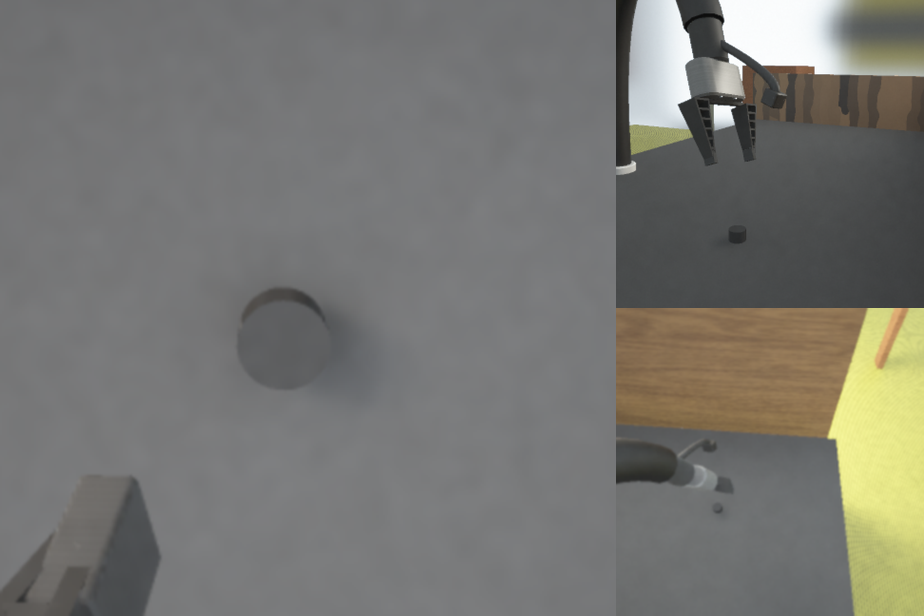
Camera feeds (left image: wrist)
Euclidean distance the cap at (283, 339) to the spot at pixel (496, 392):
8.7 centimeters.
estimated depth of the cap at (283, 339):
22.1 centimeters.
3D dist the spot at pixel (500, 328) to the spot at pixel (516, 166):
5.7 centimeters.
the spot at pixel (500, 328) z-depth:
24.6 centimeters.
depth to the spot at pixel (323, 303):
24.1 centimeters.
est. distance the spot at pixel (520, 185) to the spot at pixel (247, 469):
14.1 centimeters.
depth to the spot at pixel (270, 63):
22.2 centimeters.
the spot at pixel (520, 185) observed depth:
23.4 centimeters.
